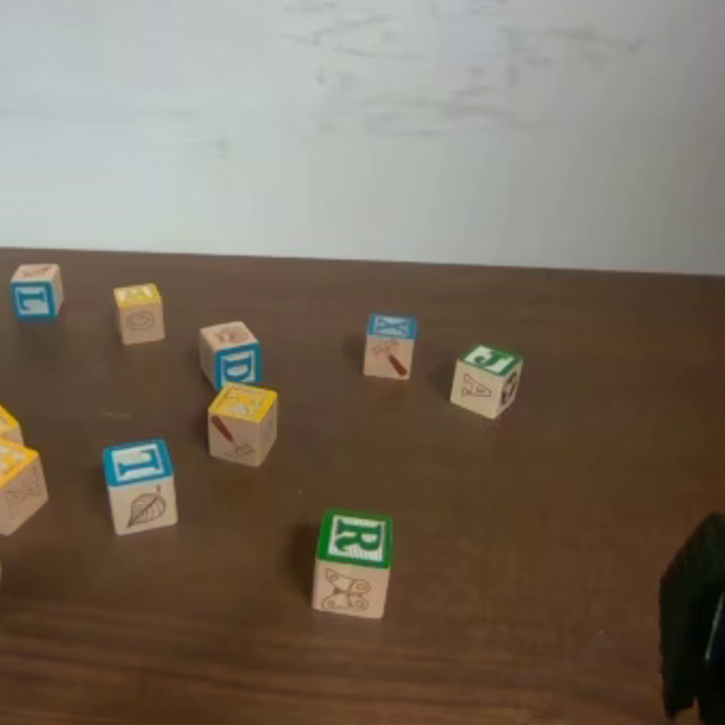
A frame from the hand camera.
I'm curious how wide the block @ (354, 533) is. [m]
0.029 m

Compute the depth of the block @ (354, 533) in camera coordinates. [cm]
29.5 cm

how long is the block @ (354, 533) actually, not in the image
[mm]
42 mm

